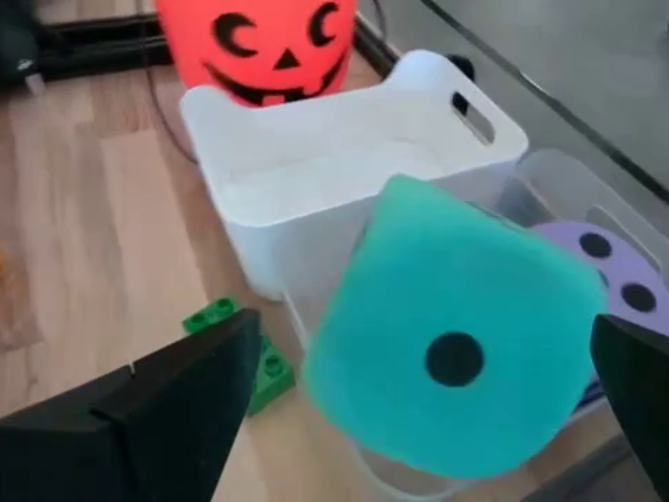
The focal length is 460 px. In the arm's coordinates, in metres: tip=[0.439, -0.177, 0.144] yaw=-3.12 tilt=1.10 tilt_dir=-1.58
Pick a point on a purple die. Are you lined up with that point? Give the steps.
Purple die: at (641, 304)
Going straight down, the gripper lands at: (384, 498)
Error right in the image ≈ 0.111 m
Error up in the image ≈ 0.063 m
Image right, in the arm's axes = (cos(yaw), sin(yaw)) = (cos(-3.12), sin(-3.12)) = (-1.000, -0.022)
Image up, in the arm's axes = (-sin(yaw), cos(yaw)) = (0.022, -1.000)
Move = error right × image right + error up × image up = 0.111 × (-1.000, -0.022) + 0.063 × (0.022, -1.000) = (-0.110, -0.065) m
Goal = tip + move = (0.439, -0.177) + (-0.110, -0.065) = (0.329, -0.242) m
Length of the move = √((-0.110)² + (-0.065)²) = 0.128 m
Lined up (within 0.02 m)? 0.128 ≥ 0.02, so no
